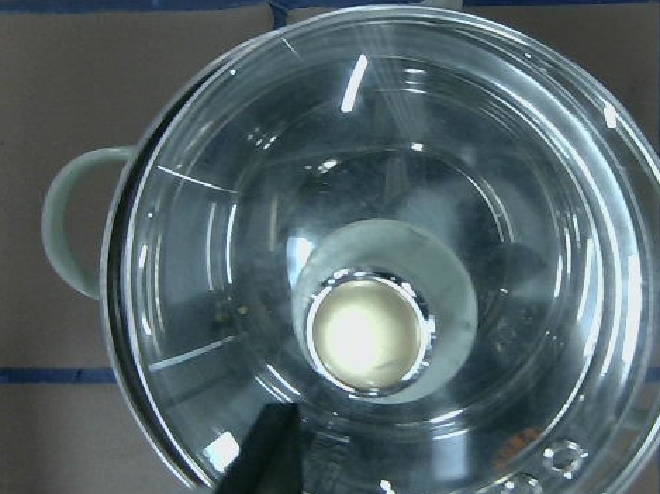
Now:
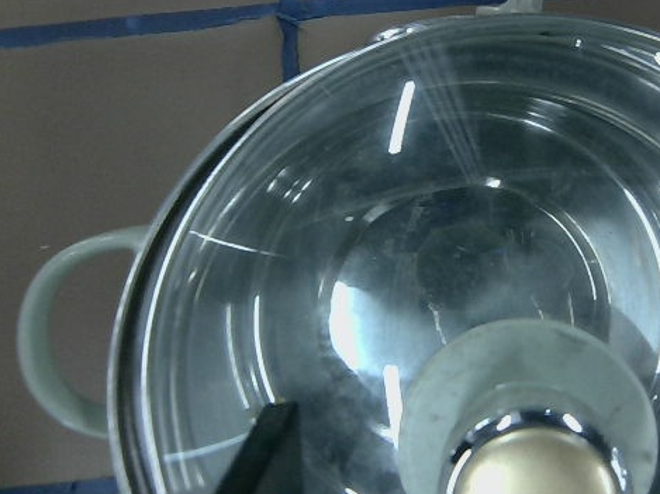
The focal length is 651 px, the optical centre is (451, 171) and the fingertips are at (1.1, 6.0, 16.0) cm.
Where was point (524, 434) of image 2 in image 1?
[372, 285]
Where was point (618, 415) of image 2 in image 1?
[448, 294]
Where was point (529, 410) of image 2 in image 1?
[380, 271]
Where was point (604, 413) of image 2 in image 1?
[437, 290]
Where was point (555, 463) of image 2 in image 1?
[390, 309]
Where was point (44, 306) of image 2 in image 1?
[63, 197]
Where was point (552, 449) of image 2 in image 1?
[389, 298]
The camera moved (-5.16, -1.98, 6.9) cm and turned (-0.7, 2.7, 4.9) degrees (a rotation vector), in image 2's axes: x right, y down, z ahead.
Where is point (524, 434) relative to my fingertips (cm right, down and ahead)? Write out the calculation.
Same point in image 1: (372, 285)
Lens distortion: small
With the camera's turn undone = (372, 285) rotated by (0.7, -2.7, -4.9) degrees = (351, 285)
Shift in x = 351 - 524 = -173 px
Pixels from centre = 351 - 451 = -100 px
Depth = (focal length * move right - pixels from centre * move ahead) / shift = (651 * (-5.16) - (-100) * 6.9) / (-173) = (-3359.16 - (-690)) / (-173) = -2669.16 / (-173) = 15.4 cm
Right of the camera = (x - centre x) * depth / focal length = (524 - 451) * 15.4 / 651 = 1.7 cm
Down from the camera = (y - centre y) * depth / focal length = (434 - 171) * 15.4 / 651 = 6.2 cm
From the fingertips = (right, down, depth) - fingertips = (1.7, 6.2, 15.4) - (1.1, 6.0, 16.0) = (0.6, 0.2, -0.6) cm
Is that point where the fingertips would close? yes
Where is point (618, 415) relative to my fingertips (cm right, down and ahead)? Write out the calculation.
Same point in image 1: (448, 294)
Lens distortion: small
With the camera's turn undone = (448, 294) rotated by (0.7, -2.7, -4.9) degrees = (428, 287)
Shift in x = 428 - 618 = -190 px
Pixels from centre = 428 - 451 = -23 px
Depth = (focal length * move right - pixels from centre * move ahead) / shift = (651 * (-5.16) - (-23) * 6.9) / (-190) = (-3359.16 - (-158.7)) / (-190) = -3200.46 / (-190) = 16.8 cm
Right of the camera = (x - centre x) * depth / focal length = (618 - 451) * 16.8 / 651 = 4.3 cm
Down from the camera = (y - centre y) * depth / focal length = (415 - 171) * 16.8 / 651 = 6.3 cm
From the fingertips = (right, down, depth) - fingertips = (4.3, 6.3, 16.8) - (1.1, 6.0, 16.0) = (3.2, 0.3, 0.8) cm
Is that point where the fingertips would close? maybe
